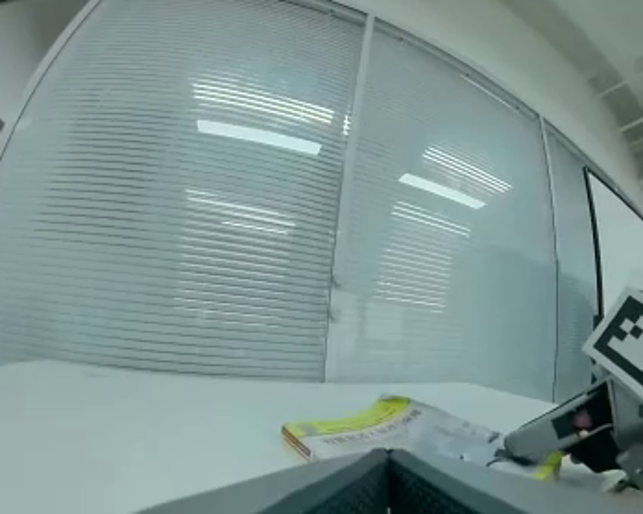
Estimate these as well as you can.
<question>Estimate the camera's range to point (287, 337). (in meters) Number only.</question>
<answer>0.706</answer>
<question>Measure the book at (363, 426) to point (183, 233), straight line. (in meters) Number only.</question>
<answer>0.632</answer>
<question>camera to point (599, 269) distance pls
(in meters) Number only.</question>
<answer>0.644</answer>
